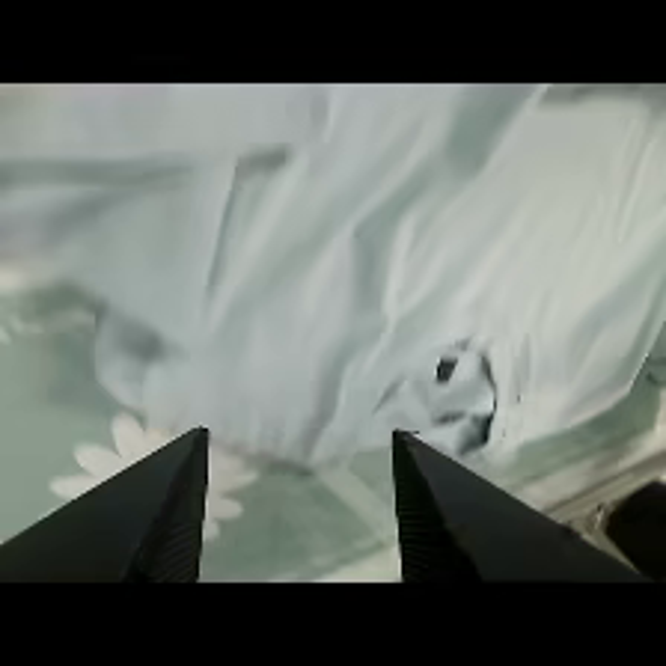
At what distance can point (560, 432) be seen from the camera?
1.979 feet

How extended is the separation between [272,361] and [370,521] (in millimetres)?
179

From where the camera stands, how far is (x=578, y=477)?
2.192ft

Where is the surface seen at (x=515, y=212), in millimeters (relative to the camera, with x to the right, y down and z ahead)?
(126, -81, 437)

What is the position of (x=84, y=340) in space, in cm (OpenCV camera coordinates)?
(-9.7, -0.2, 30.6)

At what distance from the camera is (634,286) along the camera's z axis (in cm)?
56.1

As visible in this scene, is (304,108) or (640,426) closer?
(304,108)

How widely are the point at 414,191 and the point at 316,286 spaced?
0.075 metres

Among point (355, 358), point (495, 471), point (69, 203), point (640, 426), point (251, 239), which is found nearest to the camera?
point (69, 203)

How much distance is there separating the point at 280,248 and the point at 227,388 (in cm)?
7.7

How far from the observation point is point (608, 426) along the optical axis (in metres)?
0.654

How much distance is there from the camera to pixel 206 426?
36.8 cm

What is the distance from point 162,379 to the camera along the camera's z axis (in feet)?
1.109

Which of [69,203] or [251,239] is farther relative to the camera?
[251,239]

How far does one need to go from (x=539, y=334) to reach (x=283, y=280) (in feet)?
0.783

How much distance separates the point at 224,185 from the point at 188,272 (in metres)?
0.042

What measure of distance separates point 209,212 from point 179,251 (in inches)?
0.85

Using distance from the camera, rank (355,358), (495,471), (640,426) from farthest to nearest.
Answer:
1. (640,426)
2. (495,471)
3. (355,358)

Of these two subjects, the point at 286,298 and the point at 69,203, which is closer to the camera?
the point at 69,203

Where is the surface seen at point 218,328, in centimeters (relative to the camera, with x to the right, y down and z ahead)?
(-4.4, -0.8, 34.5)

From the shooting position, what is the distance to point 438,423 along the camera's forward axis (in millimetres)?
490

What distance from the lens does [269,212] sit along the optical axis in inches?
13.11

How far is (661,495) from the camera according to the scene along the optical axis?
0.729m
